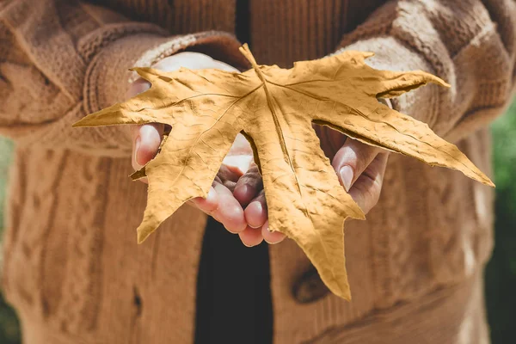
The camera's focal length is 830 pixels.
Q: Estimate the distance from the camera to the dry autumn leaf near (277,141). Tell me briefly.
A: Looks like 0.537 metres.
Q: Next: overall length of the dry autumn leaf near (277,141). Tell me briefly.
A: Around 0.270 metres, longest side.
